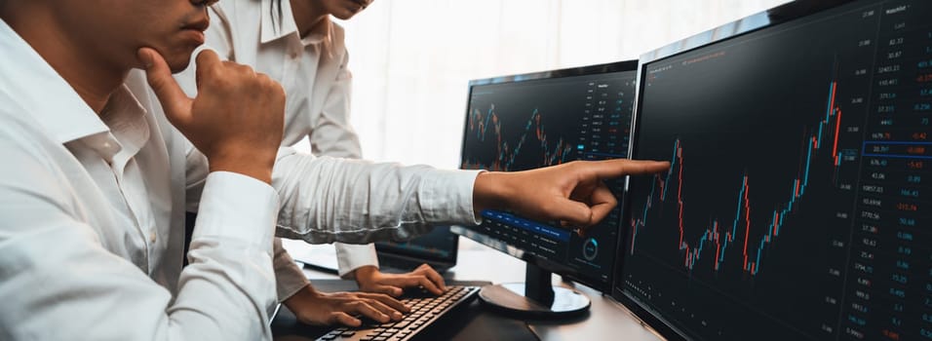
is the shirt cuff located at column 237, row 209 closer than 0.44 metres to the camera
nope
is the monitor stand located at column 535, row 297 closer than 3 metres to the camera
yep
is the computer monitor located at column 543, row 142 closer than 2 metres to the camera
yep
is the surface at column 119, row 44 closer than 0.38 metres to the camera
nope
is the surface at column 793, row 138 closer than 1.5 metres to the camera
yep
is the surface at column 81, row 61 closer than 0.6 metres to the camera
nope
